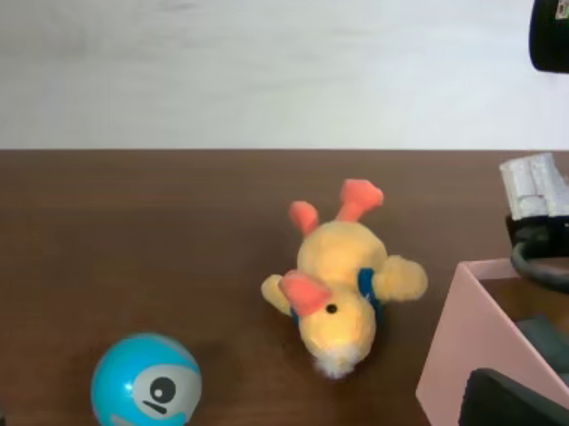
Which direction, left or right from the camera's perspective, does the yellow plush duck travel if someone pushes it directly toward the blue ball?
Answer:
left
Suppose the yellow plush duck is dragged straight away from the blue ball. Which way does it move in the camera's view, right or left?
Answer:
right
